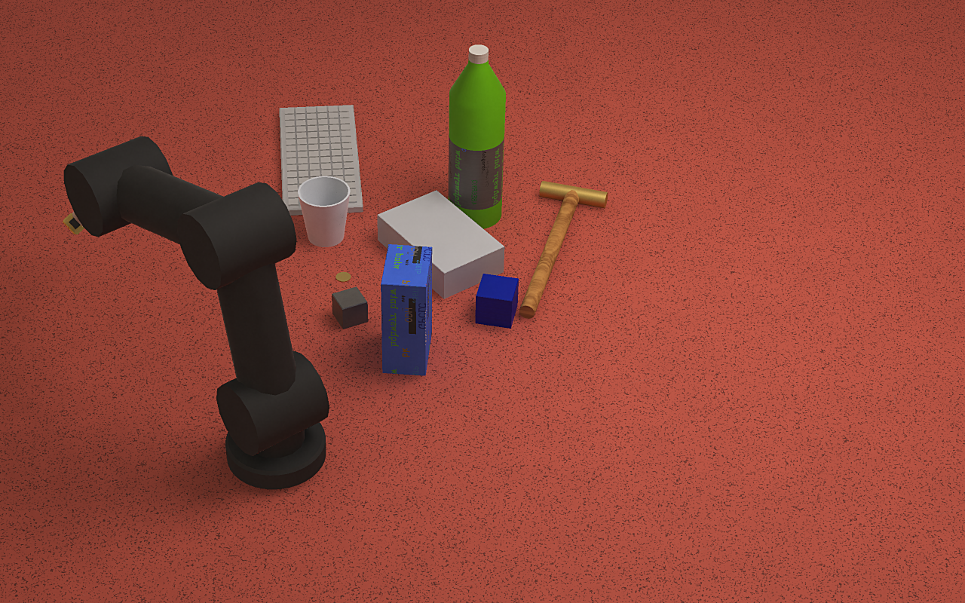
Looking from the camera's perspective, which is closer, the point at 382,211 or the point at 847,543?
the point at 847,543

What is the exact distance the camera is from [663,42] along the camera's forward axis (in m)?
3.296

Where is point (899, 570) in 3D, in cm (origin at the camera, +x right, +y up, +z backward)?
(54.5, -35.1, -229.3)

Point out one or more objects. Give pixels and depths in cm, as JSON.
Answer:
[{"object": "block", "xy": [497, 301], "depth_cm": 262.0}, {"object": "keyboard", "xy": [319, 151], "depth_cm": 297.3}]

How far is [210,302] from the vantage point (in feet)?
8.797

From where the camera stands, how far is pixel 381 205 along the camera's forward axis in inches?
113.48

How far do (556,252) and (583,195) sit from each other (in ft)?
0.523

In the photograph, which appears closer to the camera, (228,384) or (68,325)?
(228,384)

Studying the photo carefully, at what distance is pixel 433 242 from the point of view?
272.4cm

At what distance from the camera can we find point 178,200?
2261 millimetres

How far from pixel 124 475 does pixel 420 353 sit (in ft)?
1.484

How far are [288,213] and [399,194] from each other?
69.3cm

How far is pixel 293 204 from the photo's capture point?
285.1cm

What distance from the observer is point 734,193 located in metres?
2.930

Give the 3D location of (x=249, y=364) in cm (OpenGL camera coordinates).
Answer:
(-30.4, -8.2, -229.2)

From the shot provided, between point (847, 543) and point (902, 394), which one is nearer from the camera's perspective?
point (847, 543)

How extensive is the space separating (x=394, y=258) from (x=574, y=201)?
0.466m

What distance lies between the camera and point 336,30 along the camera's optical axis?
10.838 ft
